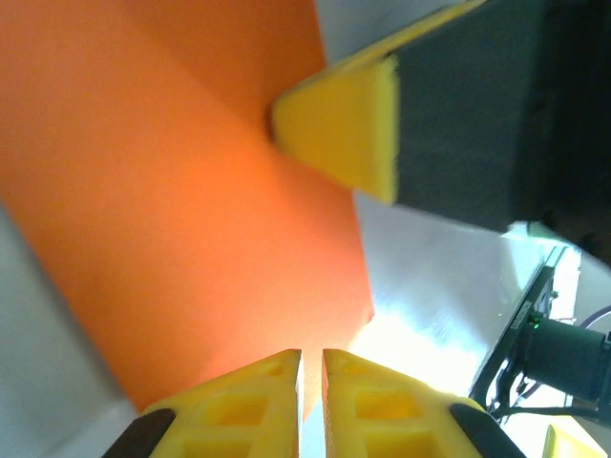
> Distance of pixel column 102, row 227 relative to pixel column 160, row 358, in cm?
The distance of pixel column 160, row 358 from pixel column 102, row 227 is about 3.8 cm.
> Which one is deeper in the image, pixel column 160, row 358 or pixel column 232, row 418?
From the camera's viewpoint, the farther of pixel column 232, row 418 and pixel column 160, row 358 is pixel column 160, row 358.
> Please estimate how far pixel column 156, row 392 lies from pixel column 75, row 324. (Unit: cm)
Measured in 3D, the distance from pixel column 156, row 392 to pixel column 75, row 324 is 3.0 cm.
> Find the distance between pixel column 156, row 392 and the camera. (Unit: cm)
From the viewpoint of this photo, pixel column 156, row 392 is 9.9 cm away.
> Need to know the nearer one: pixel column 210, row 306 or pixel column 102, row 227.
Comparing how far pixel column 210, row 306 and pixel column 102, row 227 are from the camera, the nearer is pixel column 102, row 227.
